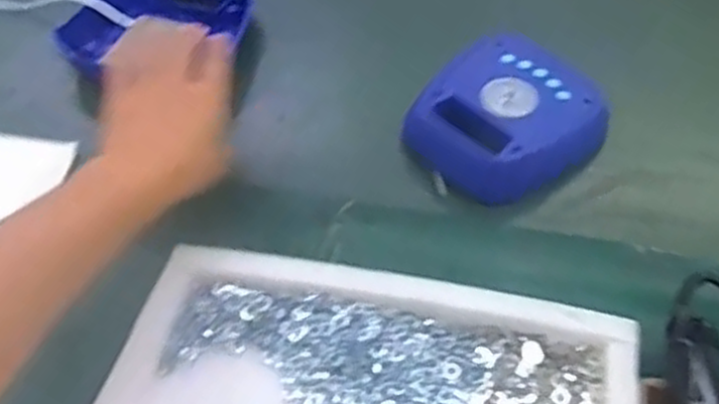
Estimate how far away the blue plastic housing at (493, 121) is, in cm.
76.2
